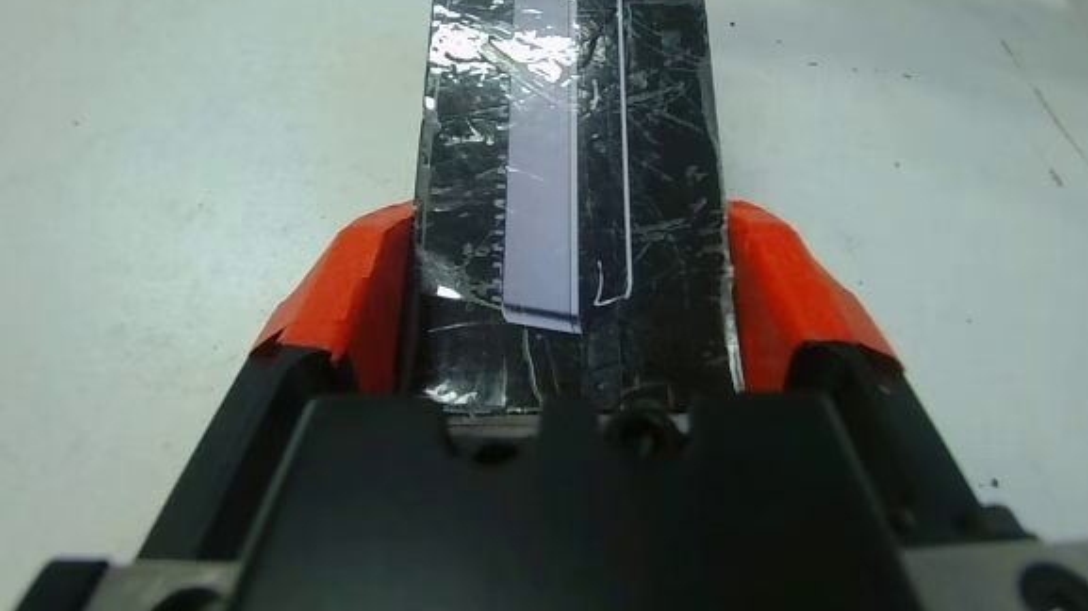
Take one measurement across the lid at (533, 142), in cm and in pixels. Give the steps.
True size ≈ 6.2 cm
Edges: (418, 145), (718, 139)
Size in pixels = √((718 - 418)² + (145 - 139)²) = 300 px
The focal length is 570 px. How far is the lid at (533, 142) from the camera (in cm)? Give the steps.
Depth = focal length × true size / size in pixels = 570 × 6.2 / 300 = 11.8 cm
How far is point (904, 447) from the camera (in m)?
0.069
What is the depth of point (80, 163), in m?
0.125
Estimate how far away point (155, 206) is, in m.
0.122
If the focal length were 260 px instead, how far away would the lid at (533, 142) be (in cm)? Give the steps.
Depth = focal length × true size / size in pixels = 260 × 6.2 / 300 = 5.4 cm
